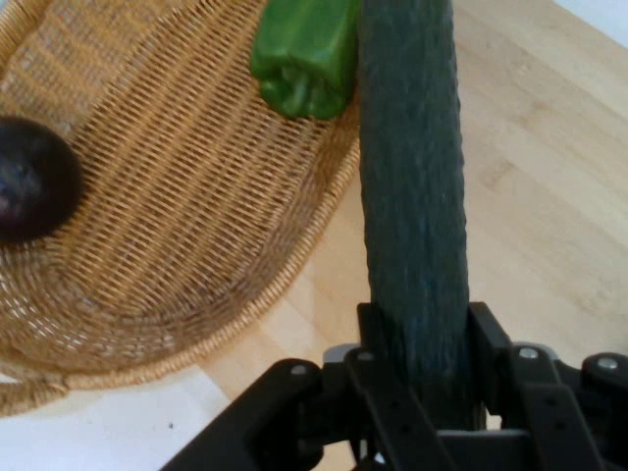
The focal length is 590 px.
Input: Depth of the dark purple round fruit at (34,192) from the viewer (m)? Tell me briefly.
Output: Somewhere near 0.361 metres.
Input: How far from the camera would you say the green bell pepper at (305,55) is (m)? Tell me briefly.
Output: Around 0.358 metres.
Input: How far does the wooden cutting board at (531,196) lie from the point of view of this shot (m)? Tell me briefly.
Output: 0.384 metres.
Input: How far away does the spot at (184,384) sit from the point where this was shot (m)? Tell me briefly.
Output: Approximately 0.373 metres.
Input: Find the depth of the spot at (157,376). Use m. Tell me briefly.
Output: I'd say 0.314 metres.
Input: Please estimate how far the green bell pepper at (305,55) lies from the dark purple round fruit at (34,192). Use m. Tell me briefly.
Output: 0.183 metres or so.
